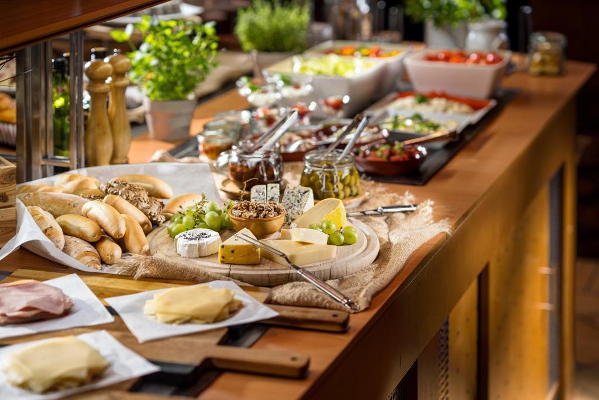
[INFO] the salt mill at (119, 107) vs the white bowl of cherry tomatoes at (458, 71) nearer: the salt mill
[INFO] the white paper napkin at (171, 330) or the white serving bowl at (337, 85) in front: the white paper napkin
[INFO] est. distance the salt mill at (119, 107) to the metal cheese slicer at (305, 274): 0.7m
